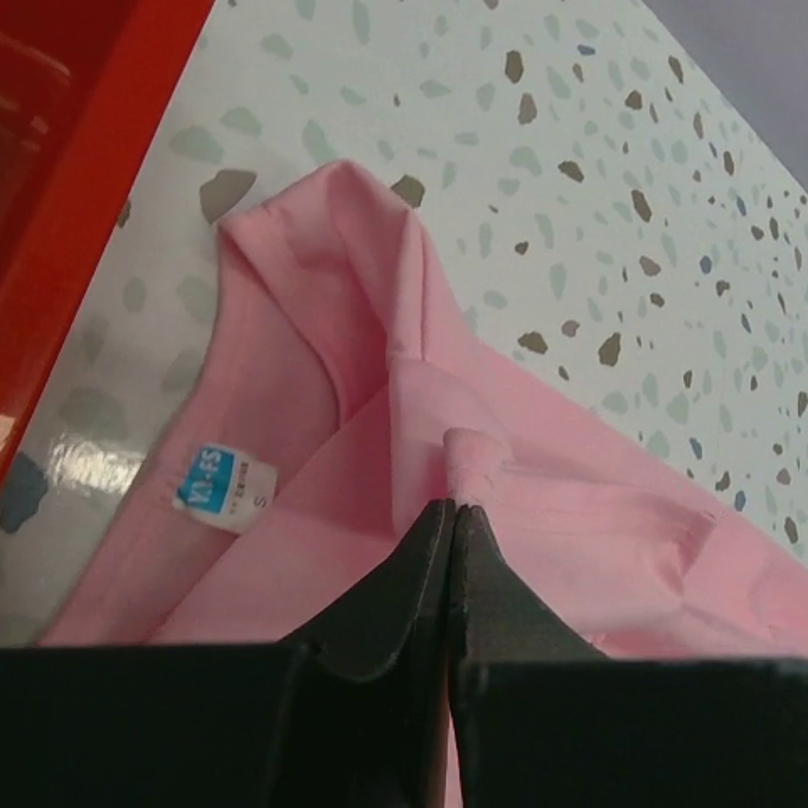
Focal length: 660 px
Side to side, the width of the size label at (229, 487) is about 27mm.
